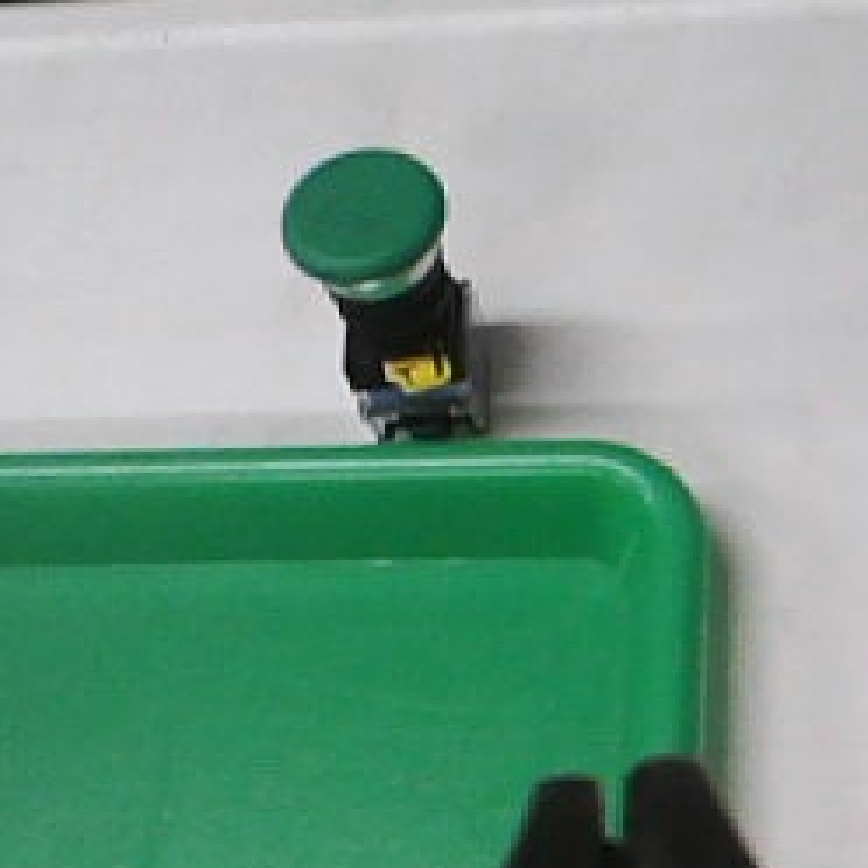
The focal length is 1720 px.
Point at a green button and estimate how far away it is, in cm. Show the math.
Location: (362, 218)
Opposite edges: (313, 273), (421, 164)
Apparent size = sqrt((421 - 313)**2 + (273 - 164)**2) = 153 px
True size ~ 3.7 cm
Depth = focal length * true size / apparent size = 1720 * 3.7 / 153 = 41.6 cm
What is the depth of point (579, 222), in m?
0.482
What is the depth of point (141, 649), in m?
0.426
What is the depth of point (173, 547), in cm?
43.3
